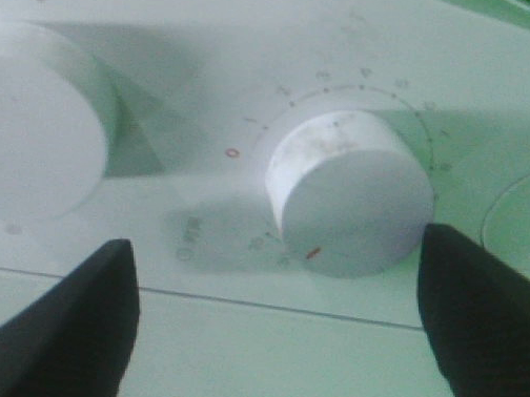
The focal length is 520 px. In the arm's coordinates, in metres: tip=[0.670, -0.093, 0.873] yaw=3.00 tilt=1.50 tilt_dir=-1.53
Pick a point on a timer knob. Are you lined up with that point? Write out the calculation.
Timer knob: pixel (349, 194)
Where the gripper would land if lowered straight down: (266, 269)
Offset right in the image ≈ 0.025 m
Offset up in the image ≈ 0.004 m
Image right, in the arm's axes = (cos(yaw), sin(yaw)) = (cos(3.00), sin(3.00)) = (-0.990, 0.141)
Image up, in the arm's axes = (-sin(yaw), cos(yaw)) = (-0.141, -0.990)
Move = offset right * image right + offset up * image up = 0.025 * (-0.990, 0.141) + 0.004 * (-0.141, -0.990) = (-0.025, 0.000) m
New position = tip + move = (0.670, -0.093) + (-0.025, 0.000) = (0.645, -0.093) m
Length of the move = sqrt((-0.025)^2 + 0.000^2) = 0.025 m
Lined up (within 0.02 m)? 0.025 >= 0.02, so no
